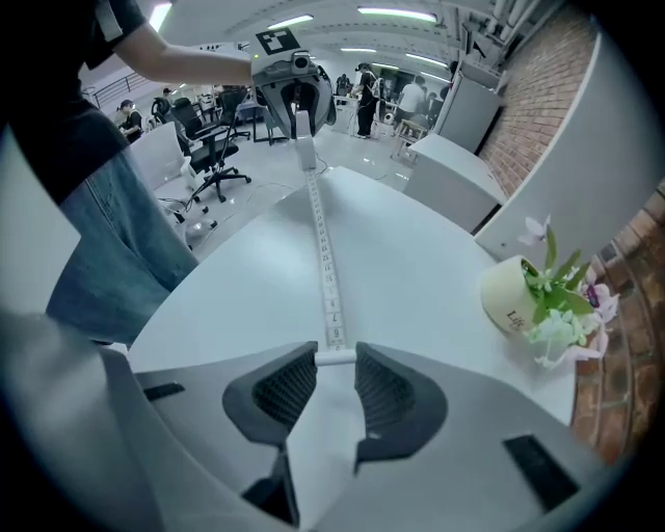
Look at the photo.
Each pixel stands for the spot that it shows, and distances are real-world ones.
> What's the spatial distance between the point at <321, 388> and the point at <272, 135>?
3.495 m
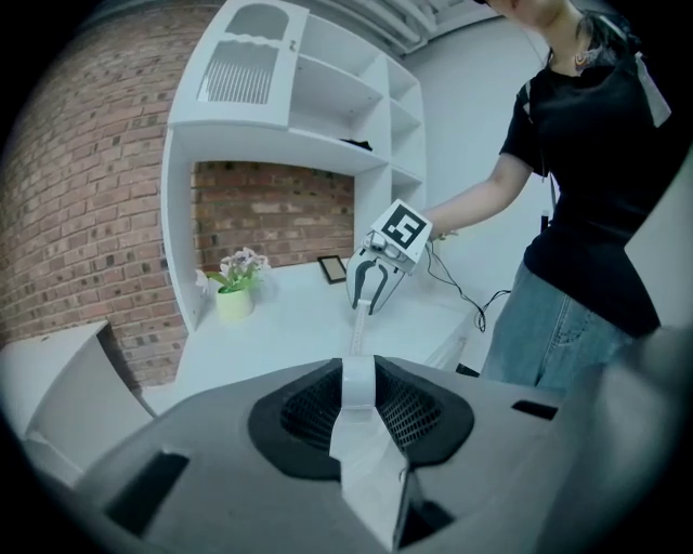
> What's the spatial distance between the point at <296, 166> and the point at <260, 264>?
0.483 m
